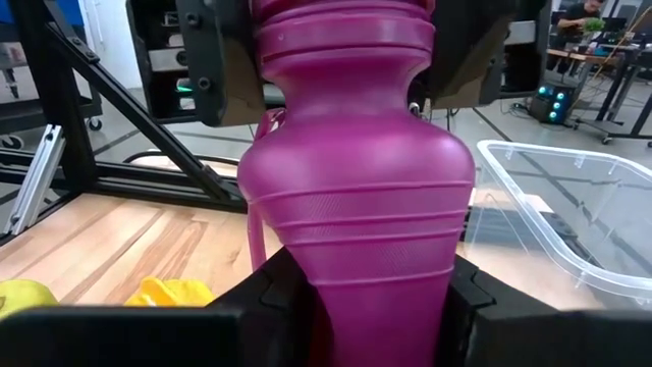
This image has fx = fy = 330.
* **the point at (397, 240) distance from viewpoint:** 7 cm
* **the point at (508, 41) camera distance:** 15 cm
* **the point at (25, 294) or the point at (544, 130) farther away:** The point at (544, 130)
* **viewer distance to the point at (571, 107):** 381 cm
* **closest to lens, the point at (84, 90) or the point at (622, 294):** The point at (622, 294)
